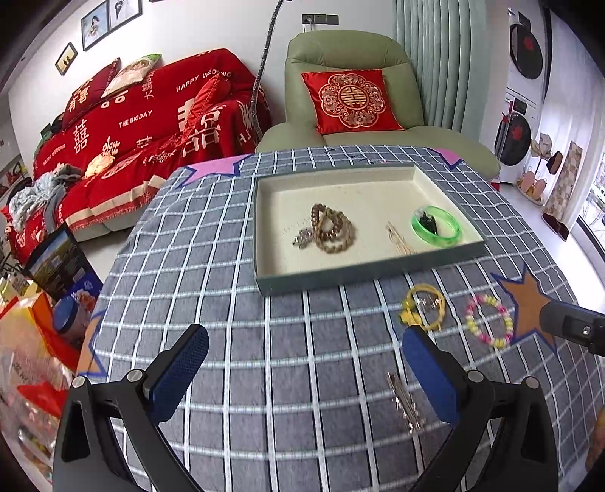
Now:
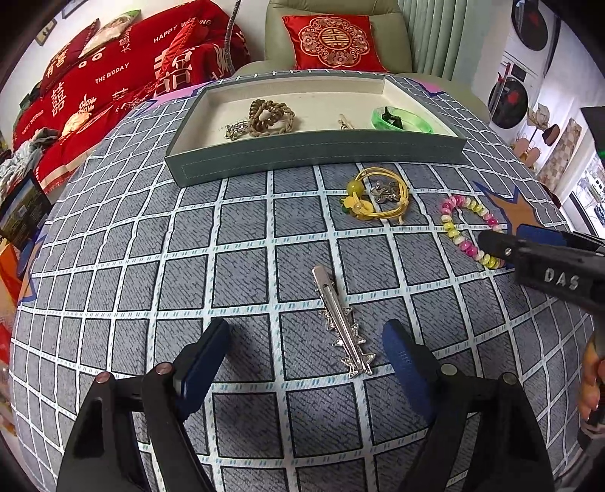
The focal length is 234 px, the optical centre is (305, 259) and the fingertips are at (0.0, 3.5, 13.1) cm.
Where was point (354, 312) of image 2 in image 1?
[412, 396]
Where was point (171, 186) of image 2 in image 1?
[254, 295]
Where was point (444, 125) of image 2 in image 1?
[469, 222]
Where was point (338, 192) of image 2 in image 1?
[395, 306]
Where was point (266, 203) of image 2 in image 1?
[345, 320]
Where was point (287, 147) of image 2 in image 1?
[358, 271]
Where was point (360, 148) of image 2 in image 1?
[407, 262]
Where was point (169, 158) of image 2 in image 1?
[261, 278]
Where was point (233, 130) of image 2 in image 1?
[301, 240]
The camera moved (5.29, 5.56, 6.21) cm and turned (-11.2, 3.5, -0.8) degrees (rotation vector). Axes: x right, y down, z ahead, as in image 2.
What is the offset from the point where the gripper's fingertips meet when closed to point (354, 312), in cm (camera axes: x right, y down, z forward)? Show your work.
In image 1: (412, 396)
Lens distortion: too large to triangulate
Estimated depth: about 12.4 cm
Right of the camera = (x - centre x) * depth / focal length = (354 - 305) * 12.4 / 234 = 2.6 cm
Down from the camera = (y - centre y) * depth / focal length = (312 - 259) * 12.4 / 234 = 2.8 cm
Offset = (right, down, depth) - fingertips = (2.6, 2.8, 12.4) - (0.0, 3.5, 13.1) = (2.6, -0.7, -0.7) cm
Between the fingers? maybe
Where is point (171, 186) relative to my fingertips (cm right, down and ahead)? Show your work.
In image 1: (254, 295)
Lens distortion: too large to triangulate
Estimated depth: about 18.0 cm
Right of the camera: about -12.2 cm
Down from the camera: about -6.6 cm
Offset = (right, down, depth) - fingertips = (-12.2, -6.6, 18.0) - (0.0, 3.5, 13.1) = (-12.2, -10.1, 4.9) cm
Between the fingers? no
